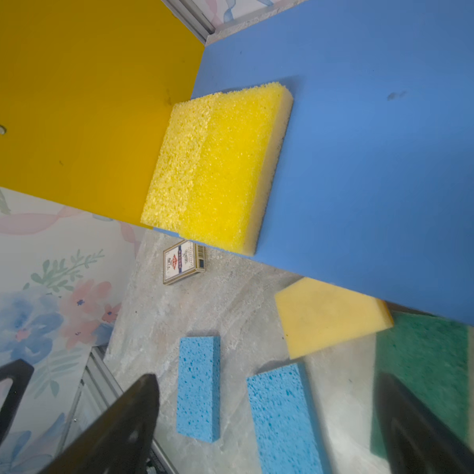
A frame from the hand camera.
how much further does the gripper need to advance to be level with the blue board at pixel (469, 191)
[centimeters] Number only.
5.4
Gripper needs to go left or right to reach the dark green sponge at pixel (422, 349)?
right
How far must the arm move sideways so the gripper is aligned with the pale yellow sponge at pixel (327, 315) in centimeters? Number only. Positive means right.
+6.4
What is the remaining forward travel for the fingers to reach the pale yellow sponge at pixel (327, 315) in centimeters? Number only.
14.3
For a straight-on approach to the smooth yellow sponge at pixel (224, 135), what lateral and vertical repositioning does the gripper need first in centimeters? Number only. Positive means right and up.
[-3.0, +6.0]
what is distance of the small printed box at pixel (185, 255) to the camera
[centimeters] Number only.
44.1
